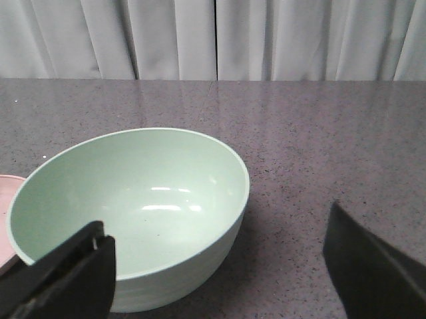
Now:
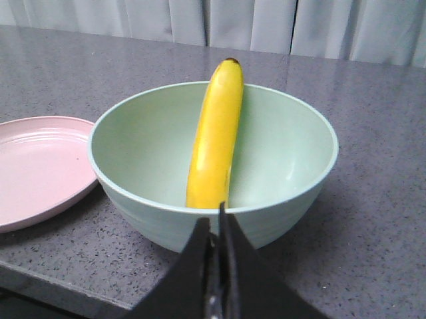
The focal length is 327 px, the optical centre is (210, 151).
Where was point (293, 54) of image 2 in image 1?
[220, 79]
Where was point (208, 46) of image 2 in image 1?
[137, 80]
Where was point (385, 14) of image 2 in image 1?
[295, 37]
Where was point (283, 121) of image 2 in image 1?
[207, 161]
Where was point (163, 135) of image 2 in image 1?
[93, 190]
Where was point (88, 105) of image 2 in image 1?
[14, 161]
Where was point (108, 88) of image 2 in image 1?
[36, 138]
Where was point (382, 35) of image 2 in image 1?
[295, 56]
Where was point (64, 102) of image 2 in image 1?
out of view
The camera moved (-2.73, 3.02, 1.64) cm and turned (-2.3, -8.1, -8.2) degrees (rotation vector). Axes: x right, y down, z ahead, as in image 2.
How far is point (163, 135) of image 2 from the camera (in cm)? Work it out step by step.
Match in image 1: (93, 190)
Lens distortion: small
Corrected for the turn = (93, 190) rotated by (2.3, 8.1, 8.2) degrees = (140, 162)
Disparity in y = 162 - 135 = 27 px
Pixels from centre = 162 - 151 = 11 px
Depth = (focal length * move down - pixels from centre * move ahead) / disparity = (327 * 3.02 - 11 * 1.64) / 27 = (987.54 - 18.04) / 27 = 969.5 / 27 = 35.9 cm
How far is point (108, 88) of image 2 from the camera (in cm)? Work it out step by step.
Match in image 1: (36, 138)
Lens distortion: small
Corrected for the turn = (36, 138) rotated by (2.3, 8.1, 8.2) degrees = (95, 106)
Disparity in y = 106 - 88 = 18 px
Pixels from centre = 106 - 151 = -45 px
Depth = (focal length * move down - pixels from centre * move ahead) / disparity = (327 * 3.02 - (-45) * 1.64) / 18 = (987.54 - (-73.8)) / 18 = 1061.34 / 18 = 59.0 cm
